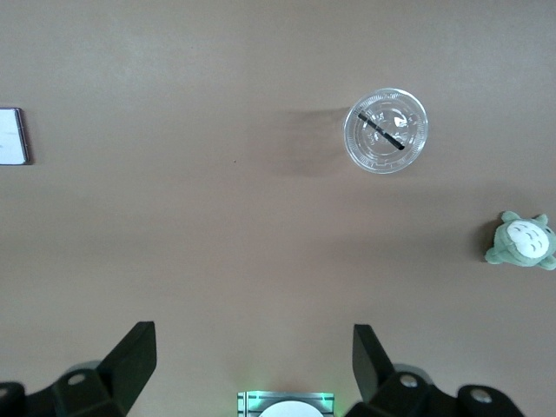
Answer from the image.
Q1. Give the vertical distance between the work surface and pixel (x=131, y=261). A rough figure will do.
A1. 0 in.

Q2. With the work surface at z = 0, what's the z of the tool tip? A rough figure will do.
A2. 16 in.

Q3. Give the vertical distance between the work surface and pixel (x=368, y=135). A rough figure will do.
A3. 5 in.

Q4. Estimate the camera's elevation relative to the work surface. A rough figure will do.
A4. 21 in.

